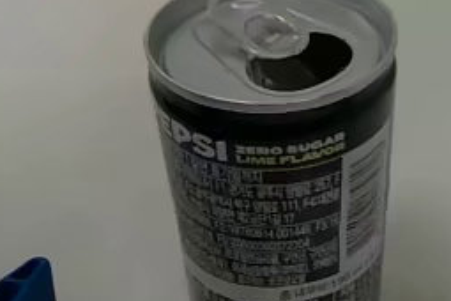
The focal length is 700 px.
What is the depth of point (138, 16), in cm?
35.1
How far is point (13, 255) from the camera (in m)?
0.226
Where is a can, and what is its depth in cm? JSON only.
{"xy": [275, 126], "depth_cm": 12.6}
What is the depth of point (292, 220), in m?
0.140
